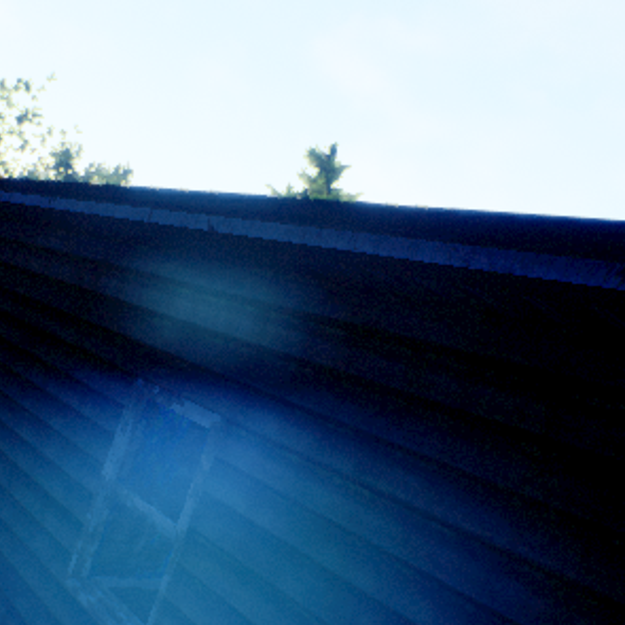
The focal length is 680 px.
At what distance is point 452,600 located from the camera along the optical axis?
288 centimetres

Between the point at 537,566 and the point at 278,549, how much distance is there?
132 centimetres

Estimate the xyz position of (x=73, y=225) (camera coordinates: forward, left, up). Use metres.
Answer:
(5.37, 1.96, 0.71)

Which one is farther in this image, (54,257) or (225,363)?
(54,257)

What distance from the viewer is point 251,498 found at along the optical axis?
3717 millimetres

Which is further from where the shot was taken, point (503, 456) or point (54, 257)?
point (54, 257)

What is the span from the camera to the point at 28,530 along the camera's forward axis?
5048 mm

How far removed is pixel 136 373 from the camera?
15.5 ft

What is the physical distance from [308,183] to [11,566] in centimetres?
2578

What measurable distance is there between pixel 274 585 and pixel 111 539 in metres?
4.26

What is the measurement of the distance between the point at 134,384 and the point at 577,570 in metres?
3.07

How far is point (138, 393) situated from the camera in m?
4.63

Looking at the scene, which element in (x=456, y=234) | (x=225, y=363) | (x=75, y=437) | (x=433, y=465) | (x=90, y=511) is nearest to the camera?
(x=456, y=234)

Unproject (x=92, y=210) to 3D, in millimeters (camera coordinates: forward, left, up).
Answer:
(3274, 1092, 502)

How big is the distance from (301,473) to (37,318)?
138 inches

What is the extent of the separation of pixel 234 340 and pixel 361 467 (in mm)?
1253

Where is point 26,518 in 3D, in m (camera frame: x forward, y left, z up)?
(5.12, 2.33, -1.67)

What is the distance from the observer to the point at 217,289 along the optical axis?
4426 mm

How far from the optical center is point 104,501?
15.1ft

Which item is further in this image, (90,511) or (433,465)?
(90,511)

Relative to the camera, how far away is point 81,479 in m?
4.79

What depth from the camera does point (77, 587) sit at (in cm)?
443

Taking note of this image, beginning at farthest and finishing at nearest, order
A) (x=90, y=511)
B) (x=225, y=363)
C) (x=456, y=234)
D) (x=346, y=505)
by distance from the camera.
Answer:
(x=90, y=511) > (x=225, y=363) > (x=346, y=505) > (x=456, y=234)
